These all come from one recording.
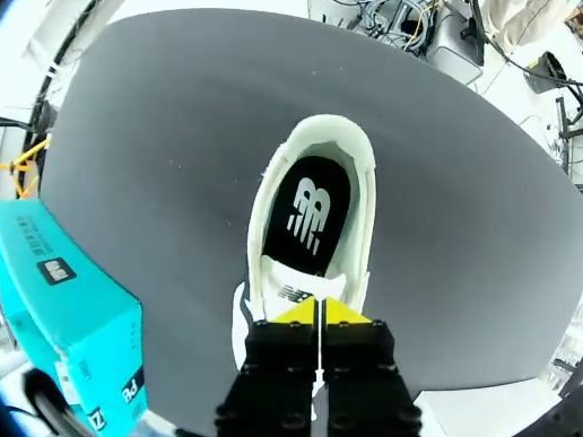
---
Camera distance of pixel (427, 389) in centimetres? Pixel (427, 389) has a depth from the camera of 23.5 cm.
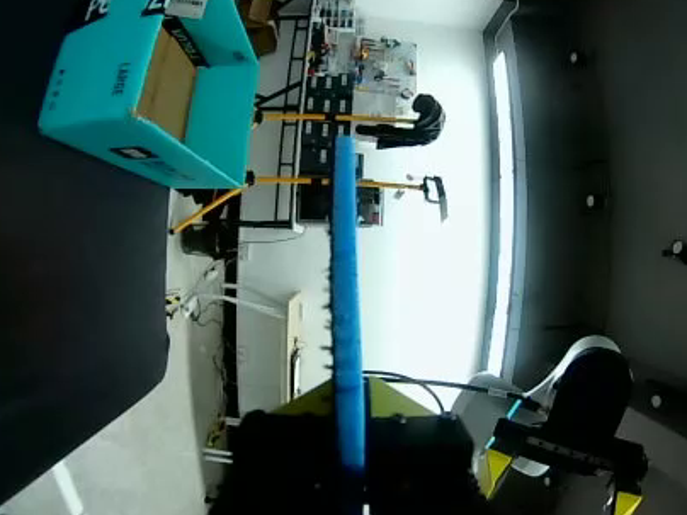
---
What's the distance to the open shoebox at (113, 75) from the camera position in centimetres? The photo places the open shoebox at (113, 75) at a depth of 27.2 cm.
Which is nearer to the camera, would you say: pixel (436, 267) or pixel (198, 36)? Between pixel (436, 267) and pixel (198, 36), the one that comes first in depth is pixel (198, 36).
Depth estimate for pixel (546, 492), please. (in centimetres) From the lens, pixel (546, 492) is about 278.6 cm away.
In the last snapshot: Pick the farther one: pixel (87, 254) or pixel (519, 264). Of pixel (87, 254) and pixel (519, 264), the one sitting further away is pixel (519, 264).
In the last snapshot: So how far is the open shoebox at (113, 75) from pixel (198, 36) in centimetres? In the real scene, the open shoebox at (113, 75) and pixel (198, 36) are separated by 36.4 cm, point to point.
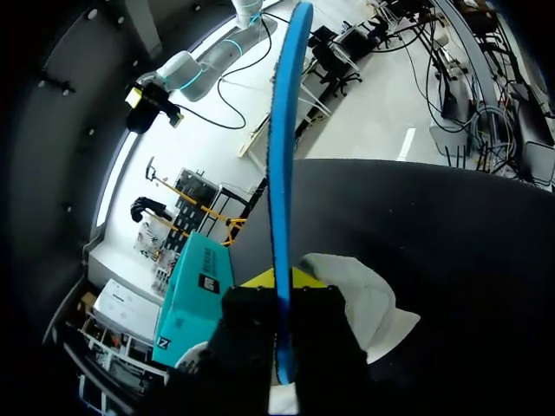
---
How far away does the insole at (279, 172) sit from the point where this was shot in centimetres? From the viewpoint of this photo, the insole at (279, 172) is 6.6 cm away.
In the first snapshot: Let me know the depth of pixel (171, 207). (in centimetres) Pixel (171, 207) appears at a camera distance of 24.7 cm.
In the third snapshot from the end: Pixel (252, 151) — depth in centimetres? From where the picture was taken, pixel (252, 151) is about 23.3 cm away.
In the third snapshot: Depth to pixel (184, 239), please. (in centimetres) Pixel (184, 239) lies at roughly 260.1 cm from the camera.
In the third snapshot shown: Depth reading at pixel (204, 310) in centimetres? Relative to the camera, pixel (204, 310) sits at a depth of 29.7 cm.
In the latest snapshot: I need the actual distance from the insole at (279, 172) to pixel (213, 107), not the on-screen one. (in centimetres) The straight-line distance between the insole at (279, 172) and pixel (213, 107) is 320.1 cm.
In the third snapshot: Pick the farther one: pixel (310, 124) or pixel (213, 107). From the camera's viewpoint, the farther of pixel (310, 124) and pixel (213, 107) is pixel (310, 124).
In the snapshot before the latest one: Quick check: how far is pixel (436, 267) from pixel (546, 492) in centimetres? Between pixel (436, 267) and pixel (546, 492), the distance is 282.5 cm.
